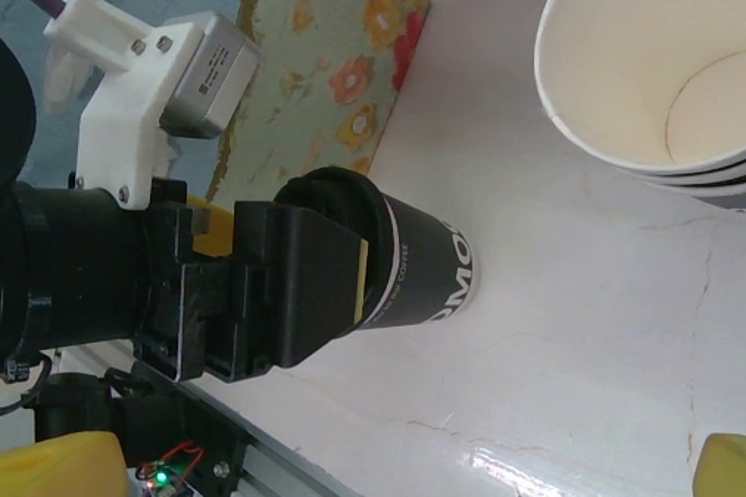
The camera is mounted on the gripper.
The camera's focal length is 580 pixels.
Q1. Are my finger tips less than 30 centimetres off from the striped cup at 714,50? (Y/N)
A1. Y

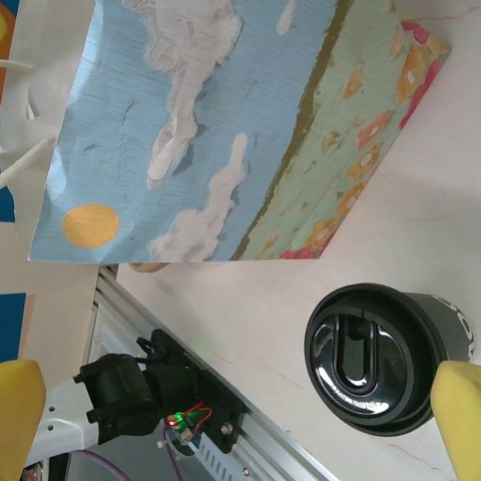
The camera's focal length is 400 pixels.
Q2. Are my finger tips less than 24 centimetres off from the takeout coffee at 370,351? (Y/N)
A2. Y

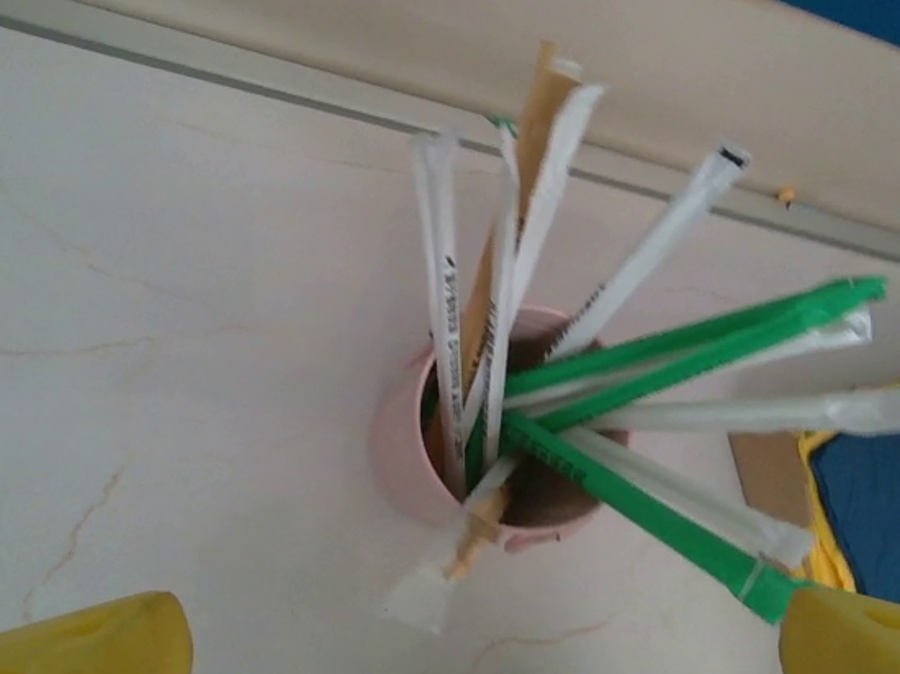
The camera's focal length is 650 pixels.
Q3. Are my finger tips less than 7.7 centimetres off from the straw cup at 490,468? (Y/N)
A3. N

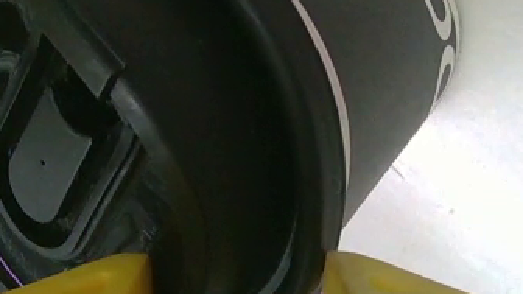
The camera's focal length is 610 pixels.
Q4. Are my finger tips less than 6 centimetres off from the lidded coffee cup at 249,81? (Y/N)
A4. Y

